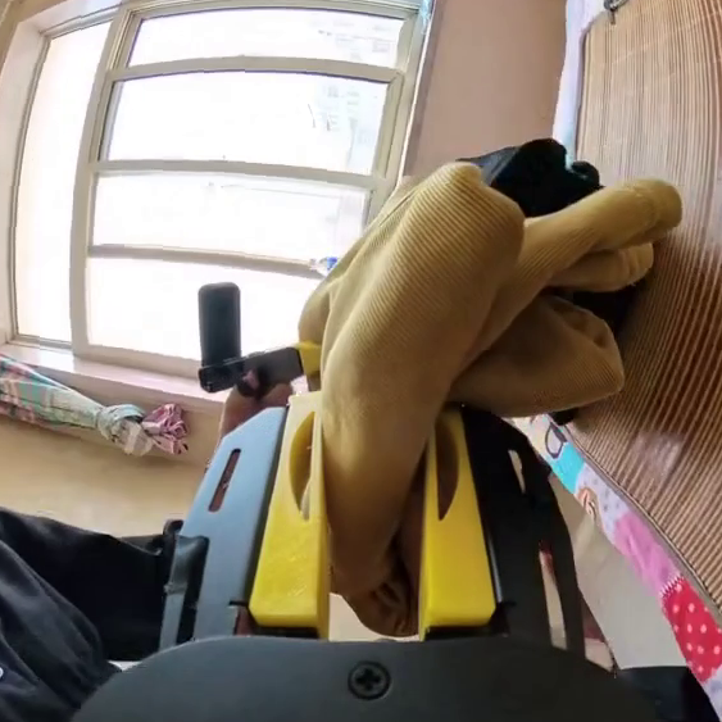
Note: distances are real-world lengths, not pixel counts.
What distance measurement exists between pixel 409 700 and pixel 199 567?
51mm

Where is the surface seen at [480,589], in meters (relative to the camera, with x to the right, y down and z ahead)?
(0.024, 0.044, 0.058)

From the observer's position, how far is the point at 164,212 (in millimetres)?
1591

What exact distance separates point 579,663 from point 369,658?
0.116 feet

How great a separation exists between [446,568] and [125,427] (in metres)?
2.052

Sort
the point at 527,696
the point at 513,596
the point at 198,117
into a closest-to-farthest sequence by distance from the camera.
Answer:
the point at 527,696 < the point at 513,596 < the point at 198,117

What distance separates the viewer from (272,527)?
0.072 m

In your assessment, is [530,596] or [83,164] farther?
[83,164]

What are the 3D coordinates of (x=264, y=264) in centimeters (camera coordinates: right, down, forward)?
(-45.7, -46.5, 165.5)

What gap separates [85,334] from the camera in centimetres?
182.4

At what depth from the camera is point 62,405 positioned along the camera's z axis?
1632mm

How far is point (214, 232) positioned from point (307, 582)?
1.847m

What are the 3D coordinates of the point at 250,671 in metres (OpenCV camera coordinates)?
(-0.017, 0.046, 0.039)

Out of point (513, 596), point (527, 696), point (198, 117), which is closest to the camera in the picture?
point (527, 696)

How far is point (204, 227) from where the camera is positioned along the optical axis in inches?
63.71

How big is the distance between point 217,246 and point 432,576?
1.851 m

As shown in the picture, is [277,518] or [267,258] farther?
[267,258]

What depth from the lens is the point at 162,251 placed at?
1655 mm

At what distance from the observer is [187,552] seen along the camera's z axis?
0.065 metres

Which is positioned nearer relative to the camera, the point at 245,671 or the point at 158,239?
the point at 245,671

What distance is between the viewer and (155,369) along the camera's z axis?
1876mm

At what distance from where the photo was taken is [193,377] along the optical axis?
1849 mm
